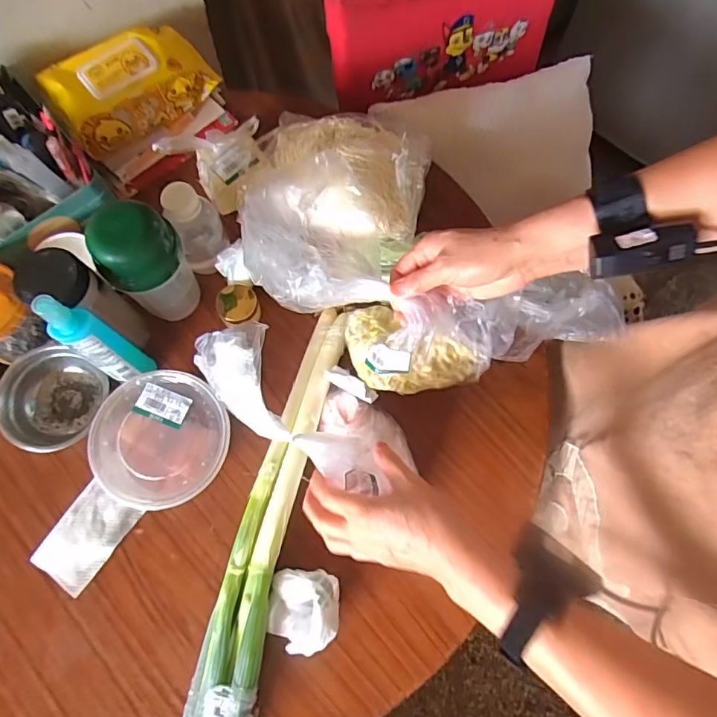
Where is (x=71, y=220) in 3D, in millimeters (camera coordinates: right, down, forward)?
(-358, -172, 623)

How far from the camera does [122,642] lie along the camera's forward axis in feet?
1.78

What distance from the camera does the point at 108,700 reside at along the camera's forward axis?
52.6 cm

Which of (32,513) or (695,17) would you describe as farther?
(695,17)

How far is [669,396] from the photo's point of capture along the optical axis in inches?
17.49

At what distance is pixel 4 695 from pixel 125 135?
0.67 m

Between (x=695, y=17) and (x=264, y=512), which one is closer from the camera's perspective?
(x=264, y=512)

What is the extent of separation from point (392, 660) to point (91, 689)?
32.1 centimetres

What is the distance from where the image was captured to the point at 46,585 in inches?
21.69

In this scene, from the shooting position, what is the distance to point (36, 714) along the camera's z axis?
517mm

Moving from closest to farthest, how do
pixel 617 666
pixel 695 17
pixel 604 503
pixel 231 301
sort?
1. pixel 617 666
2. pixel 604 503
3. pixel 231 301
4. pixel 695 17

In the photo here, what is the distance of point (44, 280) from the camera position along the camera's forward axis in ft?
1.58

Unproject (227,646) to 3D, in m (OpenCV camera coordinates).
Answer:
(-0.133, 0.291, 0.504)

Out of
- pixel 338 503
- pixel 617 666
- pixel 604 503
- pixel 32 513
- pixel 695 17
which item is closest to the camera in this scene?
pixel 617 666

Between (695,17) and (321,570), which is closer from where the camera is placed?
(321,570)

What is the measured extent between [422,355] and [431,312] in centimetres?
5.9

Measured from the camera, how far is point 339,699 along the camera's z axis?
0.54m

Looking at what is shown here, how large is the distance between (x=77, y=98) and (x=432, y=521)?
0.66 metres

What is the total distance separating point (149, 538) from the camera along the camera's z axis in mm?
572

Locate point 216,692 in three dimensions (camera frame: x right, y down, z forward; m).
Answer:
(-0.137, 0.323, 0.483)

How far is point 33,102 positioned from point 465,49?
671 millimetres

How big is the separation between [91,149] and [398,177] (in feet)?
1.35

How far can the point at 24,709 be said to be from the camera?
20.40 inches
